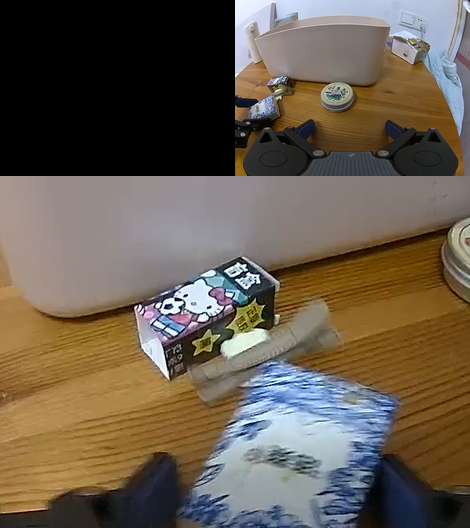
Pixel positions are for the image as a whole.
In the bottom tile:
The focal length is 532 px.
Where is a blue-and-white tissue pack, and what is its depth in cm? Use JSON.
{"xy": [290, 482], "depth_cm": 13.6}
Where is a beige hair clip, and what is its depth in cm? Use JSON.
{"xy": [272, 348], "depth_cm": 19.6}
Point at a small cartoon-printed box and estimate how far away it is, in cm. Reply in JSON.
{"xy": [208, 316], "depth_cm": 18.8}
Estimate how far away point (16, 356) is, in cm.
20.4
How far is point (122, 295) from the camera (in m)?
0.21
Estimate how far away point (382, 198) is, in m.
0.22
